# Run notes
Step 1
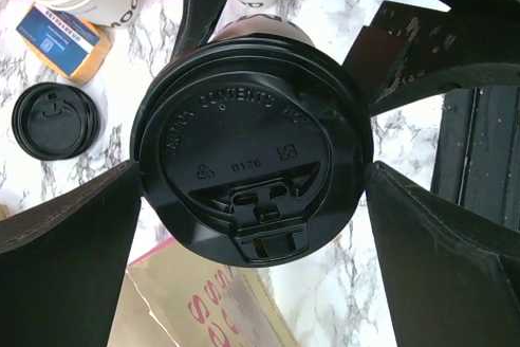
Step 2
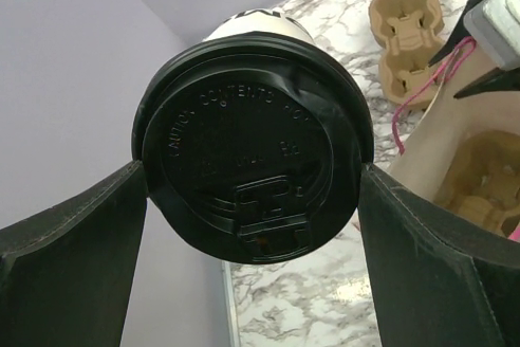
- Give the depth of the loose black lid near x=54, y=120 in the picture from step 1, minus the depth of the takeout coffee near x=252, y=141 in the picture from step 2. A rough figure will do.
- 352 mm.
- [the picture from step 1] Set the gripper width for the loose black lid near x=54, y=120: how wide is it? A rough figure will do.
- 102 mm.
